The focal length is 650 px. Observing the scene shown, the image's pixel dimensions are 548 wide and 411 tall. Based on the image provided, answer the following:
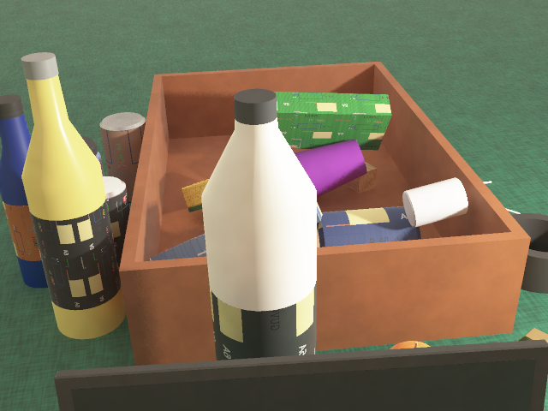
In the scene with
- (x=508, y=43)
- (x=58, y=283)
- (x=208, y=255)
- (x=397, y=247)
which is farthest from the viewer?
(x=508, y=43)

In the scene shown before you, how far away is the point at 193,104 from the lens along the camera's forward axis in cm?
114.9

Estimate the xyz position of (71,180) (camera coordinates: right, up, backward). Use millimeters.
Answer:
(-193, 24, -620)

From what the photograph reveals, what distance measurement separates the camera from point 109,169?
0.955m

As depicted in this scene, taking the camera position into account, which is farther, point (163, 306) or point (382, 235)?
point (382, 235)

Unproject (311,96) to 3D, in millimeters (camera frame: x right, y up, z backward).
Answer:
(52, 153, -907)

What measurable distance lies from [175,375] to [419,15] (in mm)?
1775

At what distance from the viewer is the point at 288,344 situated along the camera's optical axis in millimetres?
517

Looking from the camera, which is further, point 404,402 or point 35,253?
point 35,253

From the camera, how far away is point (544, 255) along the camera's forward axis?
0.739 meters

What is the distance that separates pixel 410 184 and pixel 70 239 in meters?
0.535

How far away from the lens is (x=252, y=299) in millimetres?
490

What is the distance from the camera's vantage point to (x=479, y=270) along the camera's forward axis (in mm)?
652

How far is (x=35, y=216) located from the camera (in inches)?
25.25

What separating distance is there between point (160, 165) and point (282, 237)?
53.7cm

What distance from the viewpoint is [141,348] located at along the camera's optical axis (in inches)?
25.79

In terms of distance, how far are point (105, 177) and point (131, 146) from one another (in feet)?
0.616
